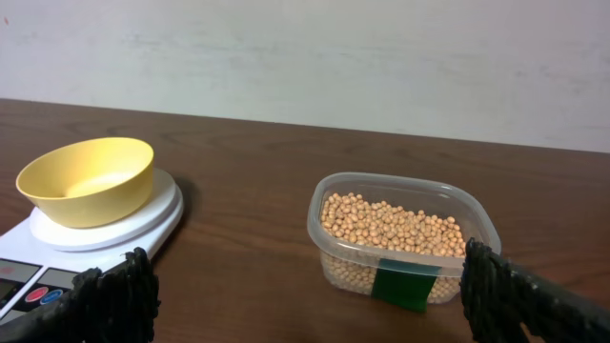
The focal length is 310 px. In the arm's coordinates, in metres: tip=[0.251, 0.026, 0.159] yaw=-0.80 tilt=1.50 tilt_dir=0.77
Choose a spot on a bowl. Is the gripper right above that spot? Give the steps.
Bowl: pixel (86, 182)
Where the gripper would land: below the picture
Offset right in the picture ~ -0.241 m
Offset up in the picture ~ 0.228 m
Picture right, in the arm's axes = (cos(yaw), sin(yaw)) = (cos(-0.80), sin(-0.80)) = (0.697, -0.717)
Picture up, in the arm's axes = (-sin(yaw), cos(yaw)) = (0.717, 0.697)
Move = offset right * picture right + offset up * picture up = -0.241 * (0.697, -0.717) + 0.228 * (0.717, 0.697) = (-0.005, 0.332) m
New position = tip + move = (0.251, 0.026) + (-0.005, 0.332) = (0.246, 0.358) m
Distance to move = sqrt((-0.005)**2 + 0.332**2) = 0.332 m
Lined up (within 0.02 m)? 0.332 >= 0.02, so no
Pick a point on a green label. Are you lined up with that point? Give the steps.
Green label: pixel (401, 287)
Where the gripper would land: below the picture
Offset right in the picture ~ 0.087 m
Offset up in the picture ~ 0.114 m
Picture right, in the arm's axes = (cos(yaw), sin(yaw)) = (cos(-0.80), sin(-0.80)) = (0.697, -0.717)
Picture up, in the arm's axes = (-sin(yaw), cos(yaw)) = (0.717, 0.697)
Move = offset right * picture right + offset up * picture up = 0.087 * (0.697, -0.717) + 0.114 * (0.717, 0.697) = (0.142, 0.017) m
New position = tip + move = (0.251, 0.026) + (0.142, 0.017) = (0.393, 0.043) m
Distance to move = sqrt(0.142**2 + 0.017**2) = 0.143 m
Lined up (within 0.02 m)? 0.143 >= 0.02, so no
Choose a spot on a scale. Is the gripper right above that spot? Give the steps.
Scale: pixel (50, 252)
Where the gripper would land: below the picture
Offset right in the picture ~ -0.238 m
Offset up in the picture ~ 0.151 m
Picture right, in the arm's axes = (cos(yaw), sin(yaw)) = (cos(-0.80), sin(-0.80)) = (0.697, -0.717)
Picture up, in the arm's axes = (-sin(yaw), cos(yaw)) = (0.717, 0.697)
Move = offset right * picture right + offset up * picture up = -0.238 * (0.697, -0.717) + 0.151 * (0.717, 0.697) = (-0.058, 0.276) m
New position = tip + move = (0.251, 0.026) + (-0.058, 0.276) = (0.193, 0.302) m
Distance to move = sqrt((-0.058)**2 + 0.276**2) = 0.282 m
Lined up (within 0.02 m)? 0.282 >= 0.02, so no
